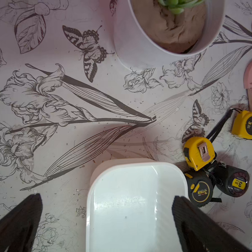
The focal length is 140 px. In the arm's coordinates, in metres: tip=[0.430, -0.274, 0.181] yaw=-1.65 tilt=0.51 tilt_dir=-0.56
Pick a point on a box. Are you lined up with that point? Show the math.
Box: at (133, 207)
Spot straight below the gripper: (86, 151)
Gap right in the picture ≈ 0.092 m
Gap up in the picture ≈ -0.111 m
Picture right, in the arm's axes = (cos(yaw), sin(yaw)) = (cos(-1.65), sin(-1.65)) = (-0.079, -0.997)
Picture up, in the arm's axes = (-sin(yaw), cos(yaw)) = (0.997, -0.079)
Move = gap right × picture right + gap up × picture up = 0.092 × (-0.079, -0.997) + (-0.111) × (0.997, -0.079) = (-0.118, -0.083) m
Target = tip + move = (0.430, -0.274) + (-0.118, -0.083) = (0.312, -0.357) m
Length of the move = √((-0.118)² + (-0.083)²) = 0.144 m
Lined up (within 0.02 m)? 0.144 ≥ 0.02, so no
